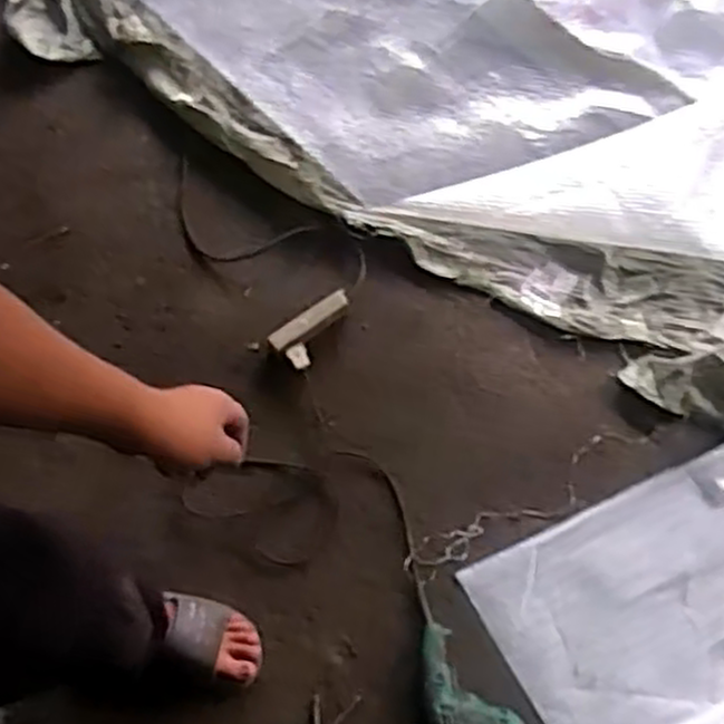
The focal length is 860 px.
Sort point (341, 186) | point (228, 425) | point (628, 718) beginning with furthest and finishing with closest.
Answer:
point (341, 186) > point (628, 718) > point (228, 425)

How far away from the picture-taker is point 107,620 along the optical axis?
1.026m

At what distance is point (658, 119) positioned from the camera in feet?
5.312

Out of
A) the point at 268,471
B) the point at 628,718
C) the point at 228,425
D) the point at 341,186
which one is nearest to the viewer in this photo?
the point at 228,425

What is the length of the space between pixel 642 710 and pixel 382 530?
48.5 cm

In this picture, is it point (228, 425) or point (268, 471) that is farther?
point (268, 471)

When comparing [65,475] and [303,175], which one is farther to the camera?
[303,175]

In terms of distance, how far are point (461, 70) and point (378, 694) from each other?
3.790 feet

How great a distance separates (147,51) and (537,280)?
2.916ft

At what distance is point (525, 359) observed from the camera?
1507 millimetres

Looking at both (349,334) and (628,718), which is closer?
(628,718)

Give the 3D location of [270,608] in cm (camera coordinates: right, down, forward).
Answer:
(-14.5, 39.2, 138.1)

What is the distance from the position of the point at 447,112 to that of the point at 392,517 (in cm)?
79.0

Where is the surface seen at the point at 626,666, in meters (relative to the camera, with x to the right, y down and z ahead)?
(0.414, 0.477, 1.334)

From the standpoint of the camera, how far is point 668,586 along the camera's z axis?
4.498 ft

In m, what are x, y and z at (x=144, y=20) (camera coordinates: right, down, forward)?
(-0.432, -0.680, 1.736)

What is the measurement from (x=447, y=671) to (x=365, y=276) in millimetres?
685

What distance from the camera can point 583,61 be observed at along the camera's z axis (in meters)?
1.675

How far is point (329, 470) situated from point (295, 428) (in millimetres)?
93

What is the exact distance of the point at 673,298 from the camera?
152.1cm

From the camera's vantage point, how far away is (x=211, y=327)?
1559 mm

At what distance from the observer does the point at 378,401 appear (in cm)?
149.4

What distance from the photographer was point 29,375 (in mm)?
569
